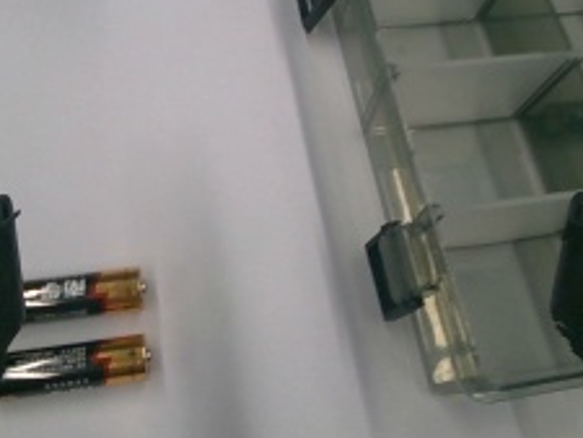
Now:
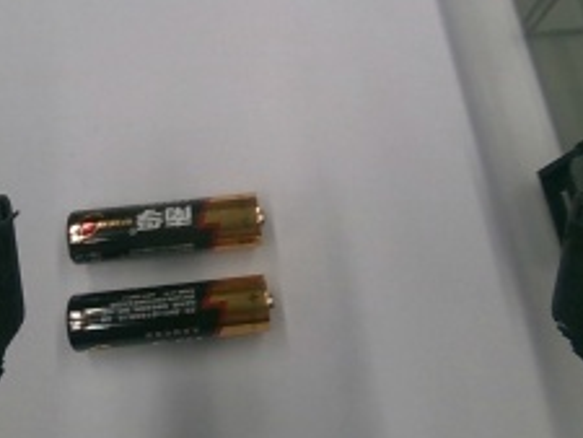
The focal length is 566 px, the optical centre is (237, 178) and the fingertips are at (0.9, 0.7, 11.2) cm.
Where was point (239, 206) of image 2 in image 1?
[125, 277]
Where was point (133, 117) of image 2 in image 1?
[43, 204]
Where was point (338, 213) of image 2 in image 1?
[211, 280]
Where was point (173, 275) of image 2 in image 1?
[69, 336]
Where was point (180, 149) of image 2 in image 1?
[80, 230]
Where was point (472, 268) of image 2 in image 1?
[315, 324]
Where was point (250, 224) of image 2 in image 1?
[132, 292]
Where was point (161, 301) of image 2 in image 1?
[58, 358]
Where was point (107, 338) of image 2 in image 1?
[13, 389]
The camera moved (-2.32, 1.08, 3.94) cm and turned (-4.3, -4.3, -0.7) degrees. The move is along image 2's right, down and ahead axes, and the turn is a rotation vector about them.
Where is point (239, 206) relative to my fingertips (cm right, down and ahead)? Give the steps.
Match in image 1: (125, 277)
Lens distortion: small
Corrected for the turn = (125, 277) rotated by (4.3, 4.3, 0.7) degrees = (169, 232)
Parallax in x = 169 − 239 = -70 px
Pixels from centre = 169 − 237 = -68 px
Depth = (focal length × move right − pixels from centre × move ahead) ÷ parallax = (566 × (-2.32) − (-68) × 3.94) ÷ (-70) = (-1313.12 − (-267.92)) ÷ (-70) = -1045.2 ÷ (-70) = 14.9 cm
Right of the camera = (x − centre x) × depth ÷ focal length = (239 − 237) × 14.9 ÷ 566 = 0.1 cm
Down from the camera = (y − centre y) × depth ÷ focal length = (206 − 178) × 14.9 ÷ 566 = 0.7 cm
From the fingertips = (right, down, depth) − fingertips = (0.1, 0.7, 14.9) − (0.9, 0.7, 11.2) = (-0.8, 0.0, 3.7) cm
Would the fingertips close on that exact spot? no
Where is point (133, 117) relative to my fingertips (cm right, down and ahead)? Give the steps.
Match in image 1: (43, 204)
Lens distortion: small
Corrected for the turn = (43, 204) rotated by (4.3, 4.3, 0.7) degrees = (89, 159)
Parallax in x = 89 − 133 = -44 px
Pixels from centre = 89 − 237 = -148 px
Depth = (focal length × move right − pixels from centre × move ahead) ÷ parallax = (566 × (-2.32) − (-148) × 3.94) ÷ (-44) = (-1313.12 − (-583.12)) ÷ (-44) = -730 ÷ (-44) = 16.6 cm
Right of the camera = (x − centre x) × depth ÷ focal length = (133 − 237) × 16.6 ÷ 566 = -3.1 cm
Down from the camera = (y − centre y) × depth ÷ focal length = (117 − 178) × 16.6 ÷ 566 = -1.8 cm
From the fingertips = (right, down, depth) − fingertips = (-3.1, -1.8, 16.6) − (0.9, 0.7, 11.2) = (-4.0, -2.5, 5.4) cm
Would the fingertips close on that exact spot? no
